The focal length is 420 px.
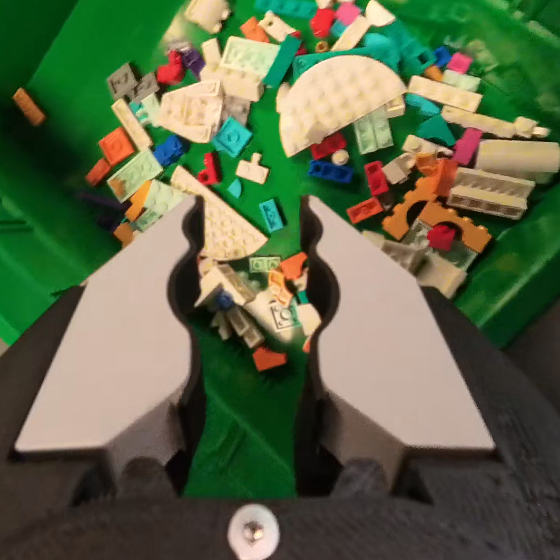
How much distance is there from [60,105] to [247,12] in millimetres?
123

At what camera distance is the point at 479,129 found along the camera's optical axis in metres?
0.196

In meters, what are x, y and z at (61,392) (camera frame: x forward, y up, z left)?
(0.071, -0.018, 0.037)

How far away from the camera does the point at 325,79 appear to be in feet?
0.640

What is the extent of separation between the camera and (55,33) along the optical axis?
0.752 ft

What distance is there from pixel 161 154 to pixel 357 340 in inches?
6.98

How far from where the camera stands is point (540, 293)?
0.536ft

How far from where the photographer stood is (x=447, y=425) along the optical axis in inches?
2.76

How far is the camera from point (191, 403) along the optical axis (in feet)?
0.240

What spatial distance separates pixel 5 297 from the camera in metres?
0.158

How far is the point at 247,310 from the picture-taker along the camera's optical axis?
236 mm

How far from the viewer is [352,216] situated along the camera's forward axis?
0.704ft

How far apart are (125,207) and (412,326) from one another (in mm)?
193

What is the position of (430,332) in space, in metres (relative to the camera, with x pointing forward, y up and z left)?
(0.086, -0.009, -0.029)

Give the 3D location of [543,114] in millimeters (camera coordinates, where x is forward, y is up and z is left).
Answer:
(189, 75, -116)
